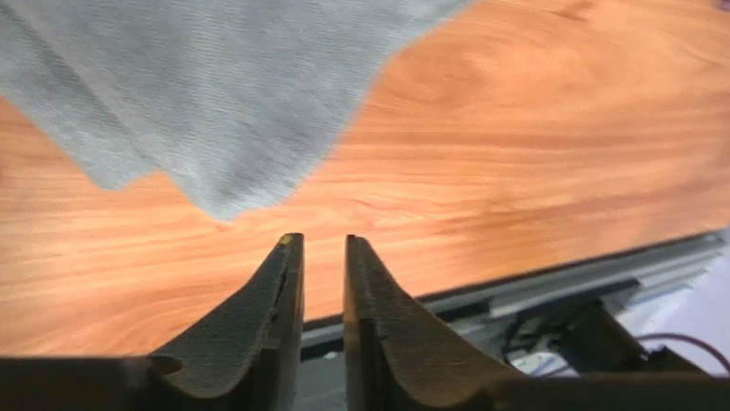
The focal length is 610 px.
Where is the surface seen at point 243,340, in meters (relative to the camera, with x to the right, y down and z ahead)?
(-0.017, 0.018, 0.083)

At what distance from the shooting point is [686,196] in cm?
57.1

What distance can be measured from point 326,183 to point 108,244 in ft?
0.322

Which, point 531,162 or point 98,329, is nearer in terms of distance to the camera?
point 98,329

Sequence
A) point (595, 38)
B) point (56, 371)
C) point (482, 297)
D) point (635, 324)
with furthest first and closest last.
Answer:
point (635, 324)
point (482, 297)
point (595, 38)
point (56, 371)

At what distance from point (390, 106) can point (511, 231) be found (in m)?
0.186

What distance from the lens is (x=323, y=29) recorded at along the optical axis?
0.215m

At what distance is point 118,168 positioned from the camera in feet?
0.672

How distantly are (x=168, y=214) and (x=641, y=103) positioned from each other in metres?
0.307

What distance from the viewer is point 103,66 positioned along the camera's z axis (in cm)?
17.2

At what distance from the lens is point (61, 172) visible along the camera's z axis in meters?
0.198

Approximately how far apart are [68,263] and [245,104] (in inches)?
3.71

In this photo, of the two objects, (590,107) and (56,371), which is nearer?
(56,371)

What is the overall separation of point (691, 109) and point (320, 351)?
12.37 inches

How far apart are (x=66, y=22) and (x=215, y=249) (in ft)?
0.424

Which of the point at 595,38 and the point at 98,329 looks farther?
the point at 595,38

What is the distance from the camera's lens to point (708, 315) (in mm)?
808

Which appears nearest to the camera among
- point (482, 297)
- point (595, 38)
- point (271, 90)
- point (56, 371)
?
point (56, 371)

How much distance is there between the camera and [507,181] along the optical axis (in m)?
0.370

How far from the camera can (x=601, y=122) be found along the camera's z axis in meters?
0.386

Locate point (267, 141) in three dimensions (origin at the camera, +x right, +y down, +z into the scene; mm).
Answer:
(-35, -23, 214)

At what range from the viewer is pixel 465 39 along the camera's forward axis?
265 mm

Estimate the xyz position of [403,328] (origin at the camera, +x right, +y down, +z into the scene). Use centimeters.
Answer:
(0.5, 1.8, 9.0)
